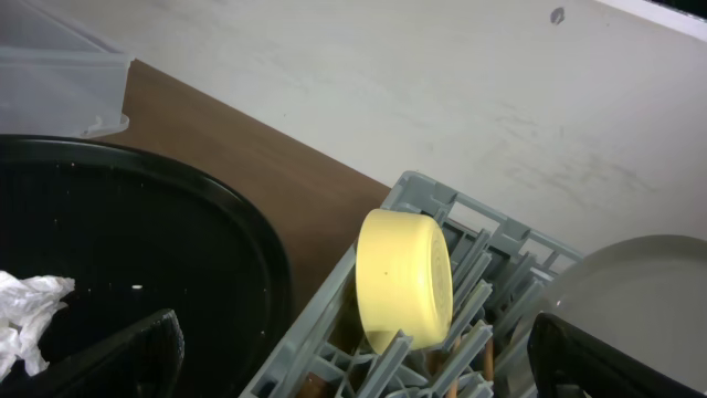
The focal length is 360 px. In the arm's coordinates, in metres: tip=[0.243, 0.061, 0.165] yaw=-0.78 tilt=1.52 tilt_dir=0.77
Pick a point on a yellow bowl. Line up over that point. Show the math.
Yellow bowl: pixel (403, 272)
Going straight down, the gripper lands: below the picture
Error right in the picture ~ 0.061 m
Error up in the picture ~ 0.126 m
Picture right, in the arm's axes = (cos(yaw), sin(yaw)) = (cos(-0.78), sin(-0.78)) = (0.711, -0.703)
Picture up, in the arm's axes = (-sin(yaw), cos(yaw)) = (0.703, 0.711)
Move = error right * picture right + error up * picture up = 0.061 * (0.711, -0.703) + 0.126 * (0.703, 0.711) = (0.132, 0.047) m
Target = tip + move = (0.243, 0.061) + (0.132, 0.047) = (0.375, 0.108) m
Distance to move = sqrt(0.132**2 + 0.047**2) = 0.140 m
Already lined up (within 0.02 m)? 0.140 >= 0.02, so no
